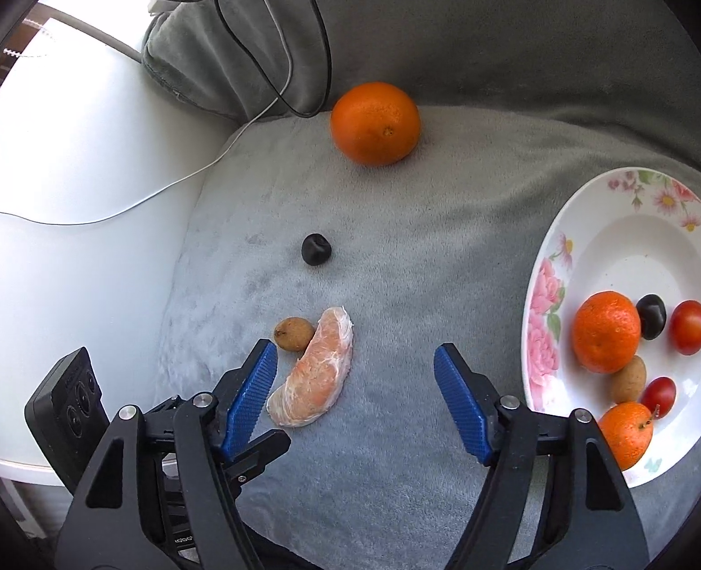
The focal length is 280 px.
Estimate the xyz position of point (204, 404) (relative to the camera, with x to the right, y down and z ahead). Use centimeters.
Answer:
(-4.4, 3.7, 7.0)

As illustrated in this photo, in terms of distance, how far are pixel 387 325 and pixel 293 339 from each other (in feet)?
0.218

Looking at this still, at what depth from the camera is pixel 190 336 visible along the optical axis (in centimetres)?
28.8

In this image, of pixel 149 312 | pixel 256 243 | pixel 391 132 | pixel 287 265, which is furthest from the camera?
pixel 149 312

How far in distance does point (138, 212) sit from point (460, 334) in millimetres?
387

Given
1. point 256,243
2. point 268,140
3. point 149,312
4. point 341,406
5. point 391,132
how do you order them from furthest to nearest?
point 149,312
point 268,140
point 256,243
point 341,406
point 391,132

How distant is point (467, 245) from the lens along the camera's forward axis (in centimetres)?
16.0

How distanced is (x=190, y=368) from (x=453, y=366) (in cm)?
30.2

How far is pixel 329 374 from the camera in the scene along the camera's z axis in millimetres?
168

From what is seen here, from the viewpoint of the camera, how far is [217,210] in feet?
1.000

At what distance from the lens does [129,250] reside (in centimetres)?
27.9

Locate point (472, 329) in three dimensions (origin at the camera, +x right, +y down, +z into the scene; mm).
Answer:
(72, 27, 152)

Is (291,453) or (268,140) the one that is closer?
(291,453)

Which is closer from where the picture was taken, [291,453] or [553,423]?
[553,423]

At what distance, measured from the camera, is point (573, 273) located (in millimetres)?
112

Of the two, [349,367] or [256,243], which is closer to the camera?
[349,367]

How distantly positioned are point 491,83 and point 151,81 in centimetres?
39.4

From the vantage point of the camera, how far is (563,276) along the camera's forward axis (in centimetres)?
11.2

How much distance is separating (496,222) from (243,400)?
6.40 inches

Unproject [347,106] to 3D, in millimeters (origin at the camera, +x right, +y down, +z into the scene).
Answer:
(-2, -118, 156)

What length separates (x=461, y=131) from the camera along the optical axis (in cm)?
17.2

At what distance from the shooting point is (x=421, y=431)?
0.153 meters

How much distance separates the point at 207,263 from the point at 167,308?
0.118 meters
